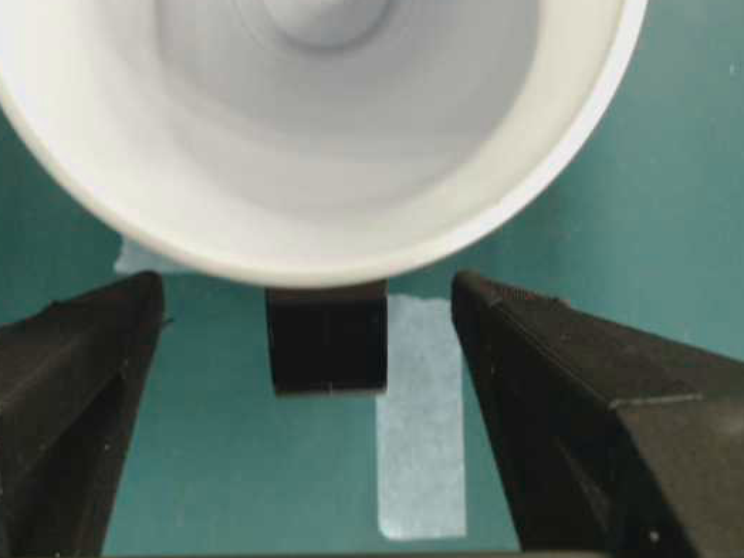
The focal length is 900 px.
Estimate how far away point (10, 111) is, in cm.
10.7
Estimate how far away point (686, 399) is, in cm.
8.7
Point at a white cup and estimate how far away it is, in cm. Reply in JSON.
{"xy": [291, 98], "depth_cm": 16.1}
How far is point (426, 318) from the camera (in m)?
0.188
